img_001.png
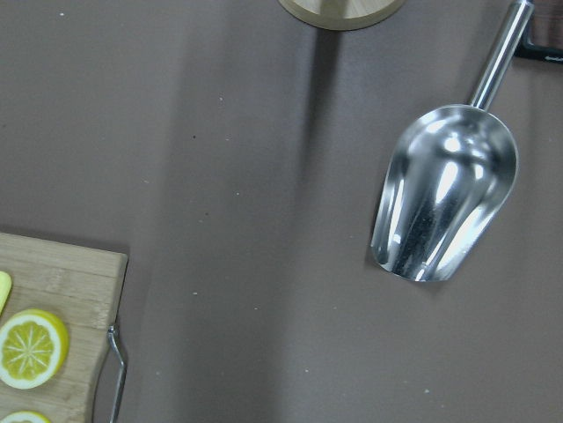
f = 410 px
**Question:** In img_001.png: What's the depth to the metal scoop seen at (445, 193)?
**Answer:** 338 millimetres.

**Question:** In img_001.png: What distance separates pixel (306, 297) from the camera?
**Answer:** 359 millimetres.

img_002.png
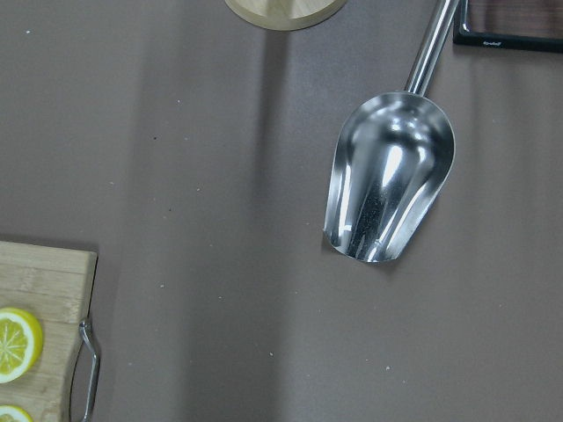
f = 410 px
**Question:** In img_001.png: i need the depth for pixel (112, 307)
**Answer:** 351 millimetres.

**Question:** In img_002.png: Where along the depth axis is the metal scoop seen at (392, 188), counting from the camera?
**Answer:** 354 millimetres.

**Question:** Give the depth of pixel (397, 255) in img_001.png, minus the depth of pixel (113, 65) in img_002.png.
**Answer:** -66 millimetres.

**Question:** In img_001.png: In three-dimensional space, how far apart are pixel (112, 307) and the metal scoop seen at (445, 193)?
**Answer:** 299 millimetres.

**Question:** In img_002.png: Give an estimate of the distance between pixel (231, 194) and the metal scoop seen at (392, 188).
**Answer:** 148 millimetres.

